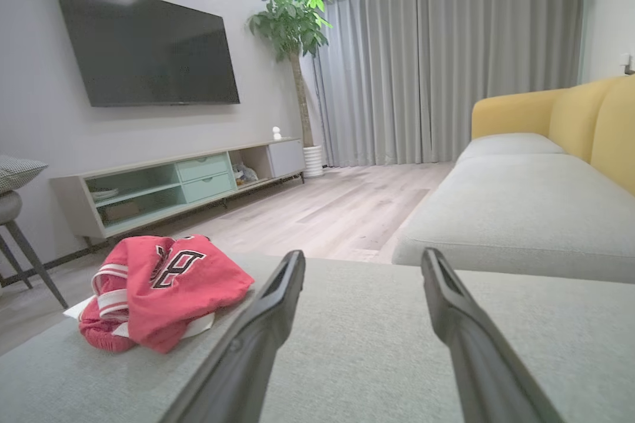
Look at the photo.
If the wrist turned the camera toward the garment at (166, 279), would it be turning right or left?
left
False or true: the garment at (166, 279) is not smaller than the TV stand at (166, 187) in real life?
false
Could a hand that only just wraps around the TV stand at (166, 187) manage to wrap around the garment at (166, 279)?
yes
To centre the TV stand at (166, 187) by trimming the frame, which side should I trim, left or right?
right
